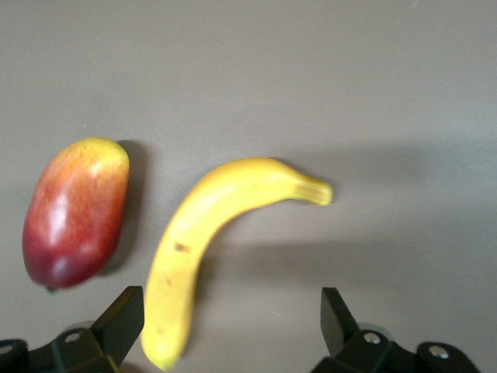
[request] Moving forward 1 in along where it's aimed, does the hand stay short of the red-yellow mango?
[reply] yes
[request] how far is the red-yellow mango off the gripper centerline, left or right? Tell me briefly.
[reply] Roughly 4.4 in left for the red-yellow mango.
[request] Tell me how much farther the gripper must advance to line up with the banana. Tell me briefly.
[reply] 2.0 in from the fingertips.
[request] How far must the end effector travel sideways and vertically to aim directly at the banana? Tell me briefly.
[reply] 0.7 in left and 1.1 in up should do it.
